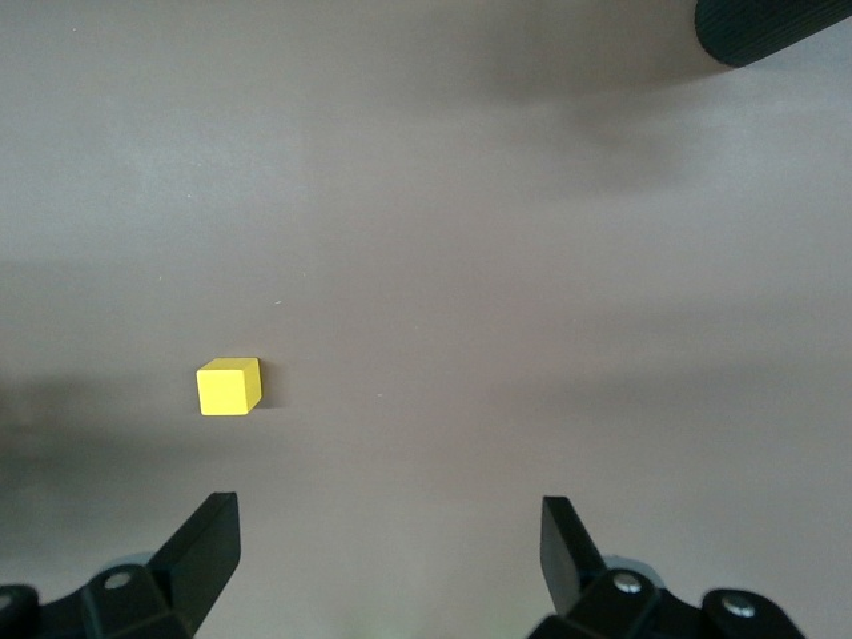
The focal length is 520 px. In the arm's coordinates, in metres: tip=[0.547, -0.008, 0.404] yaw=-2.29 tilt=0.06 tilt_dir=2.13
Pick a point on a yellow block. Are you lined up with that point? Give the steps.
Yellow block: pixel (229, 380)
Going straight down, the gripper lands at: (421, 313)
Offset right in the picture ≈ -0.197 m
Offset up in the picture ≈ -0.060 m
Picture right, in the arm's axes = (cos(yaw), sin(yaw)) = (cos(-2.29), sin(-2.29)) = (-0.659, -0.752)
Picture up, in the arm's axes = (-sin(yaw), cos(yaw)) = (0.752, -0.659)
Move = offset right × picture right + offset up × picture up = -0.197 × (-0.659, -0.752) + (-0.060) × (0.752, -0.659) = (0.085, 0.188) m
Target = tip + move = (0.547, -0.008) + (0.085, 0.188) = (0.632, 0.180) m
Length of the move = √(0.085² + 0.188²) = 0.206 m
Lined up (within 0.02 m)? 0.206 ≥ 0.02, so no
